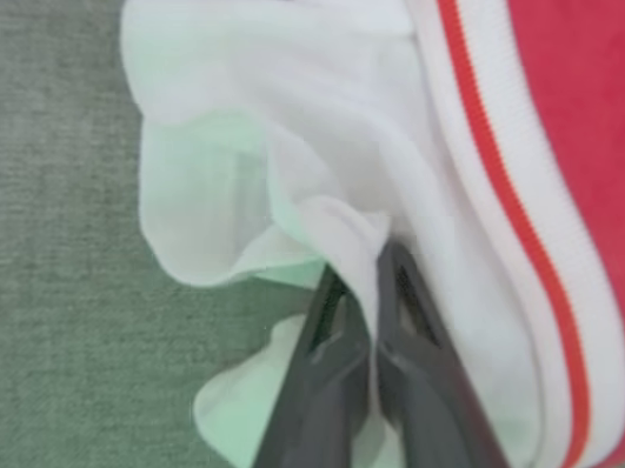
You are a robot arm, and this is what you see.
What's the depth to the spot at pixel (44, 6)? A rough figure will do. About 10cm.
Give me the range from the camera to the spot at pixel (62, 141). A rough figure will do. 10cm from the camera.
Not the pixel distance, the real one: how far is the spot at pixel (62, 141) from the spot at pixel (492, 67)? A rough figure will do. The distance is about 8cm.
